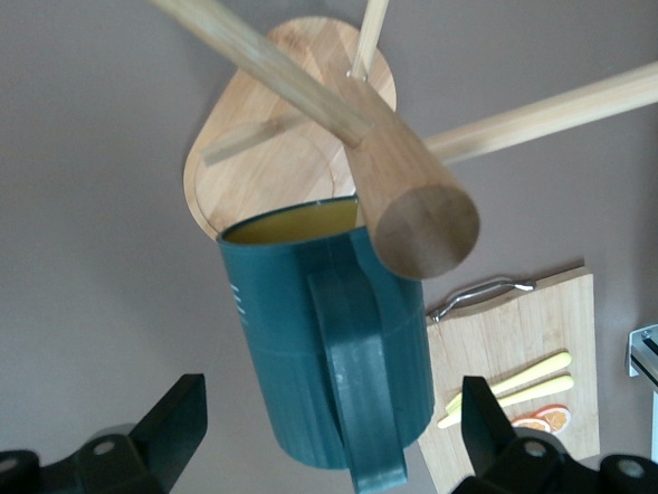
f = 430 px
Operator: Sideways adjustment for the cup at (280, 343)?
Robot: From here, 1.6 cm left.
